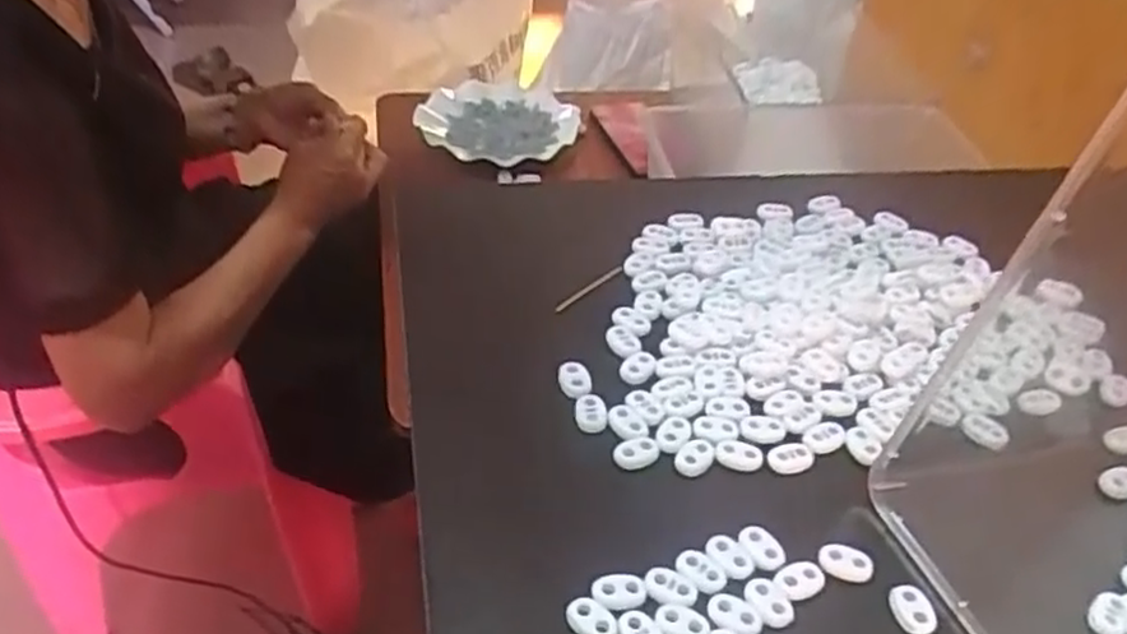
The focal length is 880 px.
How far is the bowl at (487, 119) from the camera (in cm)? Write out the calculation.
Endpoints: (414, 110), (577, 139)
Actual size ≈ 19.8 cm
Apparent size = √((577 - 414)² + (139 - 110)²) = 166 px
Distance from the camera = focal length · actual size / apparent size = 880 · 19.8 / 166 = 105.0 cm
